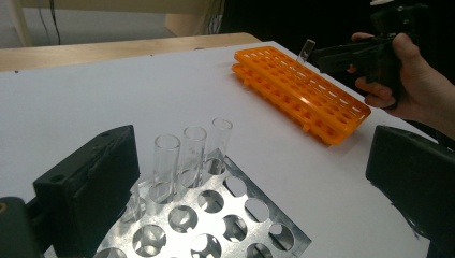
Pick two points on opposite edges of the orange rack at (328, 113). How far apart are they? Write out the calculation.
Real size ~ 23.9 cm
Edges: (235, 53), (353, 129)
Size in pixels = sqrt((353 - 235)**2 + (129 - 53)**2) = 140 px
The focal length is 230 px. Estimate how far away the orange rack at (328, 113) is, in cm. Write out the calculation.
Depth = focal length * real size / size in pixels = 230 * 23.9 / 140 = 39.3 cm
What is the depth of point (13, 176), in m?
0.210
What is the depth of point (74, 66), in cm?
35.3
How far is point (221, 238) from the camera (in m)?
0.145
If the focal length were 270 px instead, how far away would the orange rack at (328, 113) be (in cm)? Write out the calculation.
Depth = focal length * real size / size in pixels = 270 * 23.9 / 140 = 46.1 cm
